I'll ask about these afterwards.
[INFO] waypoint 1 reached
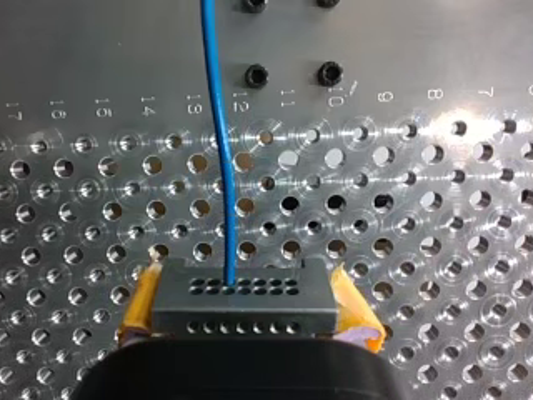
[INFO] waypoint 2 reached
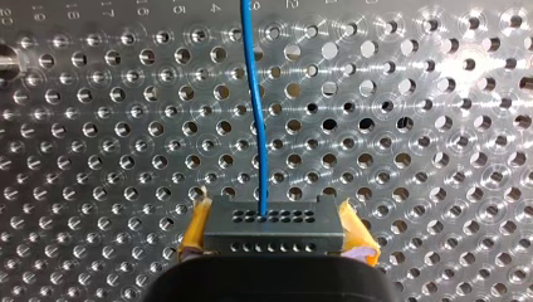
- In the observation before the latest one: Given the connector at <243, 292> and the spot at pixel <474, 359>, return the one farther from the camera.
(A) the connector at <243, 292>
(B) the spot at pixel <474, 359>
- B
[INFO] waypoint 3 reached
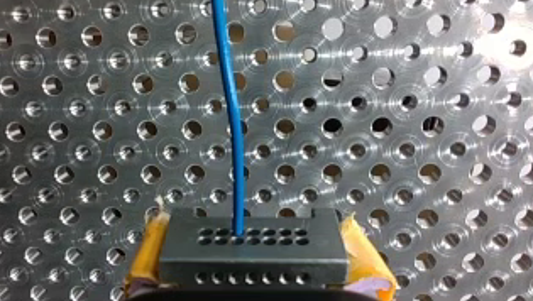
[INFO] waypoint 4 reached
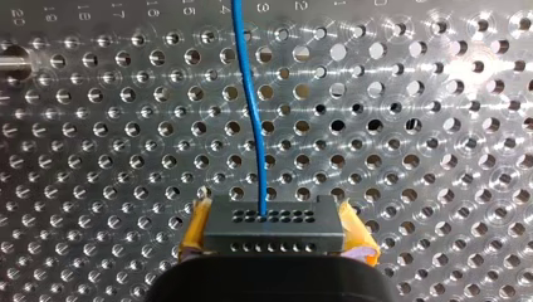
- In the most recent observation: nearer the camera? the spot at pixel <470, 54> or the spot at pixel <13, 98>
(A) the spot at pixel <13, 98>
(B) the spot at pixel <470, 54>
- B
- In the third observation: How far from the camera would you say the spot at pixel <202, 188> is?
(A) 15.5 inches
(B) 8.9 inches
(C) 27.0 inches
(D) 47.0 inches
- B
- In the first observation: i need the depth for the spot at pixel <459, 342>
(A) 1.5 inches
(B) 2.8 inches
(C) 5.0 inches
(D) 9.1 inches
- D
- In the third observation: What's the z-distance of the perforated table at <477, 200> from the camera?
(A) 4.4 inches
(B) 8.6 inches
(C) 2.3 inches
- B
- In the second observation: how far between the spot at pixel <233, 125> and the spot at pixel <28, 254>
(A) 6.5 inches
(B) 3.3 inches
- A
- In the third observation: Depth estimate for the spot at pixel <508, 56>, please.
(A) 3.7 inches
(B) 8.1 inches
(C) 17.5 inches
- B
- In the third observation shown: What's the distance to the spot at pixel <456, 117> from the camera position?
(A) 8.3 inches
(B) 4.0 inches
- A
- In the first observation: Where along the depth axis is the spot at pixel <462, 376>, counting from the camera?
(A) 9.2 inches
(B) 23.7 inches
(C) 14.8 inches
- A
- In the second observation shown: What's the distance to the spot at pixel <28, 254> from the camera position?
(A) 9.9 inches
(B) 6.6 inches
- A
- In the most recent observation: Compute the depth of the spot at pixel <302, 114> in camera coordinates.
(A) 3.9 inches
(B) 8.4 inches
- B
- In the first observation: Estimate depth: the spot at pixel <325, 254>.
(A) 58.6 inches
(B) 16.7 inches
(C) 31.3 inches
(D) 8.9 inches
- D
